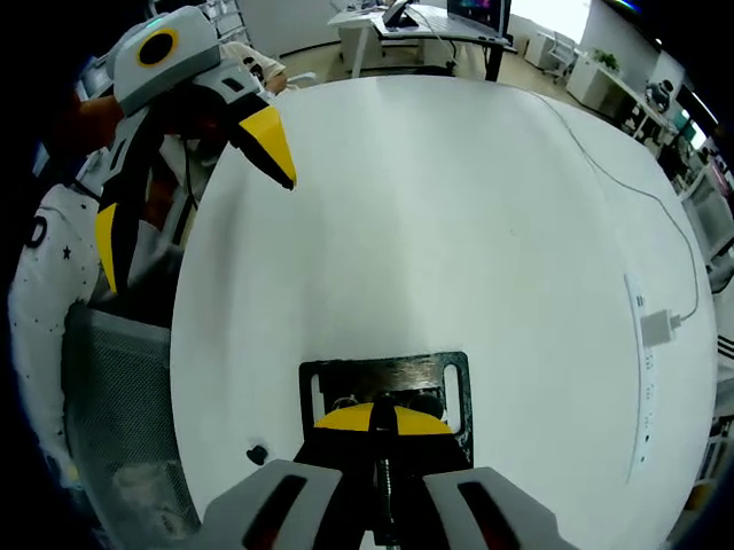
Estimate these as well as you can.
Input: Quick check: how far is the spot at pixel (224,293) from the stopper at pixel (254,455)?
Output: around 0.16 metres
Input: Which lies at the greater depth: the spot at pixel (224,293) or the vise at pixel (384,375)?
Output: the spot at pixel (224,293)
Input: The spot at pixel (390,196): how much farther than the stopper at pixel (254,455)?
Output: around 0.08 metres
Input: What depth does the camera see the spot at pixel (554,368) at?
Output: around 0.17 metres
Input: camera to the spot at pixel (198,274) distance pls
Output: around 0.23 metres
